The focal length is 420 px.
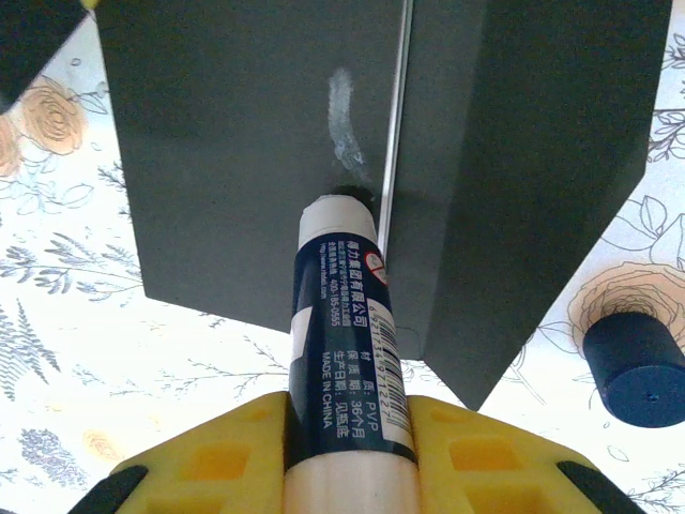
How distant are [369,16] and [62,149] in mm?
133

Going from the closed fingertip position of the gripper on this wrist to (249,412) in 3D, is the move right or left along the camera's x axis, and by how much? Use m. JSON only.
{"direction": "left", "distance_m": 0.020}

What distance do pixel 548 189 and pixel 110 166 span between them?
158 millimetres

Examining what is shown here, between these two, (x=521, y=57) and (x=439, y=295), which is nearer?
(x=521, y=57)

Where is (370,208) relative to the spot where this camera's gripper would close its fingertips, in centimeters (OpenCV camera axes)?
(0.7, -5.2, 4.6)

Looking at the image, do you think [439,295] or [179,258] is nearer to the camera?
[439,295]

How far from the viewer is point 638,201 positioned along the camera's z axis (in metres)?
0.12

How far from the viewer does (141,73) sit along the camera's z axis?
0.464 feet

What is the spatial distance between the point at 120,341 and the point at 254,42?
160 millimetres

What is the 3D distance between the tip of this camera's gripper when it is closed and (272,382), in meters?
0.11

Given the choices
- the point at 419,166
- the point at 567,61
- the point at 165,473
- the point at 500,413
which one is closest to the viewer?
the point at 165,473

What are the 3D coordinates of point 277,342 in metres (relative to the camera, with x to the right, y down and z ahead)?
(-0.029, 0.037, 0.179)

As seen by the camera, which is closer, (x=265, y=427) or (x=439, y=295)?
(x=265, y=427)

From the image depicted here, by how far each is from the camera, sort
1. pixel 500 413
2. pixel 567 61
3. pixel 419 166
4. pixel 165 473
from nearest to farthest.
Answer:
pixel 165 473 < pixel 567 61 < pixel 419 166 < pixel 500 413

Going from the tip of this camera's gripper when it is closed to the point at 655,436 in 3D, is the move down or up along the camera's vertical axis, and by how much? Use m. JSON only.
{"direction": "down", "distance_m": 0.029}

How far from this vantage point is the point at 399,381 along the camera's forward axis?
85 mm

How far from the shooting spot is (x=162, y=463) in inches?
2.51

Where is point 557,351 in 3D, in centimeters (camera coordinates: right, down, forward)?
(7.4, 3.3, 14.5)

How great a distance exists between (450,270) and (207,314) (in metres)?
0.11

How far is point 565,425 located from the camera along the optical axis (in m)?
0.16

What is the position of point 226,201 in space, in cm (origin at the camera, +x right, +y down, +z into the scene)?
(-4.4, -2.0, 15.4)

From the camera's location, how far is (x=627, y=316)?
0.13 metres

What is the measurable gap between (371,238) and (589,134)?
0.216 feet

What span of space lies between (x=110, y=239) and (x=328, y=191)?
10.5cm

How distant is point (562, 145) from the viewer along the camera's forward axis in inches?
4.55

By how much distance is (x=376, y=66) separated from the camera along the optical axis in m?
0.12

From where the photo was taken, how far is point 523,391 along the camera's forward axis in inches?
6.14
